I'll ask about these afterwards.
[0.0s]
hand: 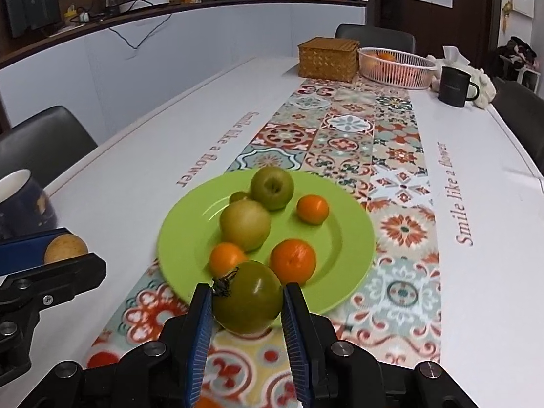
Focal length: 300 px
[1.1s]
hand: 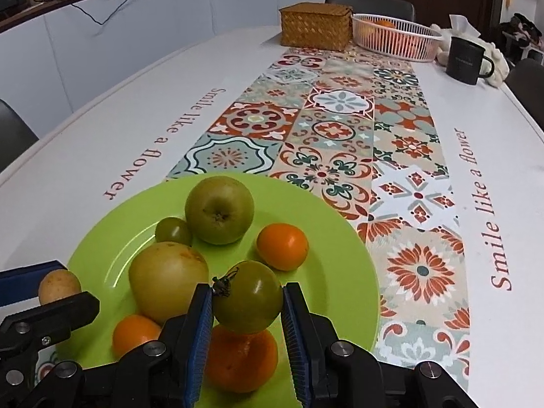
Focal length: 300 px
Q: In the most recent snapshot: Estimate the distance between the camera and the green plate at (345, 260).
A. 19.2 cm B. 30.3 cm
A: A. 19.2 cm
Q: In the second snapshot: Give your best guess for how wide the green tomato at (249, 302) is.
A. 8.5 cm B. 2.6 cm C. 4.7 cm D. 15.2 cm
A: B. 2.6 cm
